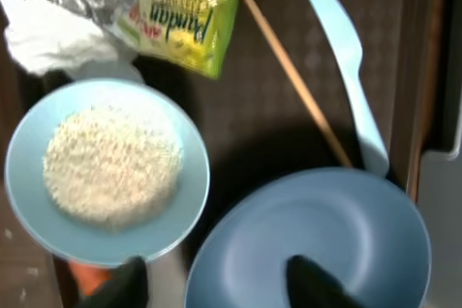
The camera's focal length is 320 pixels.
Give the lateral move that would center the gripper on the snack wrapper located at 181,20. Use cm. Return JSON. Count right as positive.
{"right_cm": -2.4}

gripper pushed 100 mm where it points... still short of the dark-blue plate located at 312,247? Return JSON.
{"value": true}

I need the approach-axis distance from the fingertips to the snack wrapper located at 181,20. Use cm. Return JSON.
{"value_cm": 15.8}

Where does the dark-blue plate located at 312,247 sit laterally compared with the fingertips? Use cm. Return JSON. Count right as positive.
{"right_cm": 8.4}

